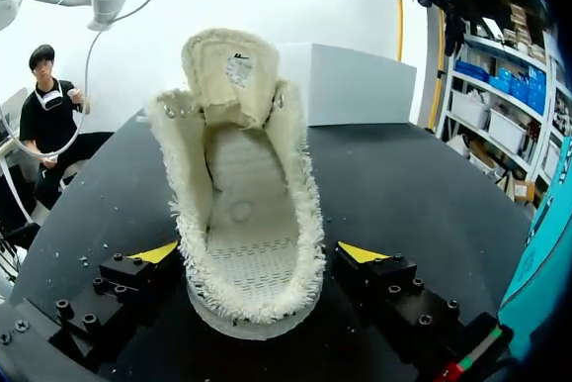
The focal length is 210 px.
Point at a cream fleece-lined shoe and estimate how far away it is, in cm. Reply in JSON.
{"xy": [229, 134], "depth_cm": 19.9}
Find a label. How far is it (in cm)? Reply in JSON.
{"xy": [240, 62], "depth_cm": 16.1}
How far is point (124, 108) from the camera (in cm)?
134.3
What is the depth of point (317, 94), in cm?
31.9
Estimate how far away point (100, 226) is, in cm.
14.5
